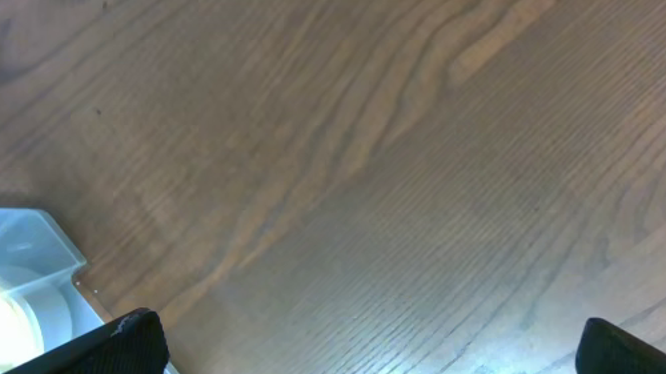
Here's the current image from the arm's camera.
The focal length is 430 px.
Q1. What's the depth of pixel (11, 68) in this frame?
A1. That's 38.0 cm.

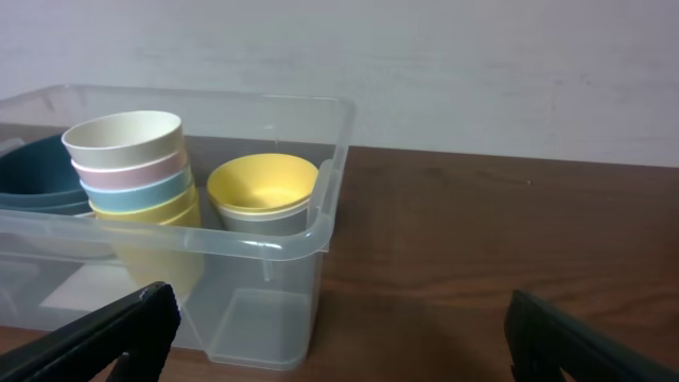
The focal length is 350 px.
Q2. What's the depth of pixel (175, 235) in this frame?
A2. That's 17.2 cm.

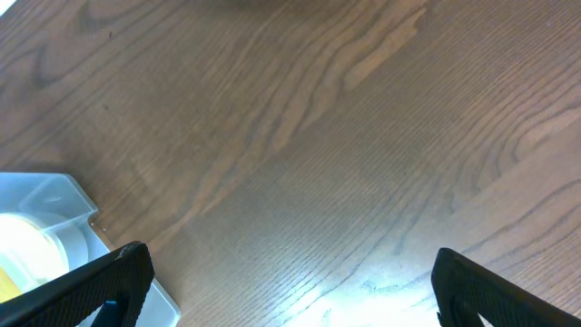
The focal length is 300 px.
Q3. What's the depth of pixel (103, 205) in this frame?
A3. That's 36.0 cm.

